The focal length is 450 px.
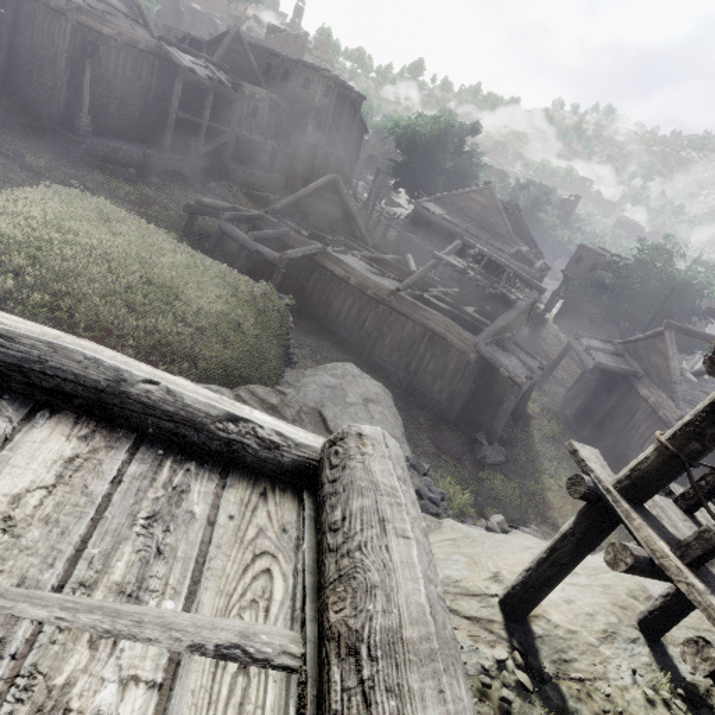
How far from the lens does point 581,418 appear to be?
82.7ft

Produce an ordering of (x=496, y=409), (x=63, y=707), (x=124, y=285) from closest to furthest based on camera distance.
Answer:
(x=63, y=707)
(x=124, y=285)
(x=496, y=409)

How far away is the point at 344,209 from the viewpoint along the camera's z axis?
29.5 meters

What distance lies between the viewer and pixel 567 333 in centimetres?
4222

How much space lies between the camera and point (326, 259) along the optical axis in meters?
22.1

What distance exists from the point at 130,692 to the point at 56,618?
0.33 meters

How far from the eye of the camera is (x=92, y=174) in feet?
82.8

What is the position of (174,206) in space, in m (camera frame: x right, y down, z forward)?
(-10.71, -8.90, 27.27)

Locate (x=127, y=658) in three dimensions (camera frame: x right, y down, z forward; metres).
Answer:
(-0.72, 0.95, 1.46)

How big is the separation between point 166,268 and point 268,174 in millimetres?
25783

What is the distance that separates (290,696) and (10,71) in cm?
3651

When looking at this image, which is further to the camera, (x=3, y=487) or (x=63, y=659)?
(x=3, y=487)

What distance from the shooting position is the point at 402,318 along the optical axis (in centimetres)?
2022

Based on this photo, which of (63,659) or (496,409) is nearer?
(63,659)

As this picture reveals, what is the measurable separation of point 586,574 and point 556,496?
10991mm

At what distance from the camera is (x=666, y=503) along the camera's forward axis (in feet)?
17.7

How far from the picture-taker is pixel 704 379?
83.3 ft

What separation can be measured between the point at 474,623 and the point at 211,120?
35978mm

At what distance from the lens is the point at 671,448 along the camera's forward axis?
4.50m

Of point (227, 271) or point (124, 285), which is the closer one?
point (124, 285)

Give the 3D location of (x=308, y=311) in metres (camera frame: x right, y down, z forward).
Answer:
(-2.42, -2.33, 22.88)

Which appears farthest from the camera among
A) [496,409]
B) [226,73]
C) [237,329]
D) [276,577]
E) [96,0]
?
[226,73]

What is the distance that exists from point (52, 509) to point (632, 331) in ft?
131
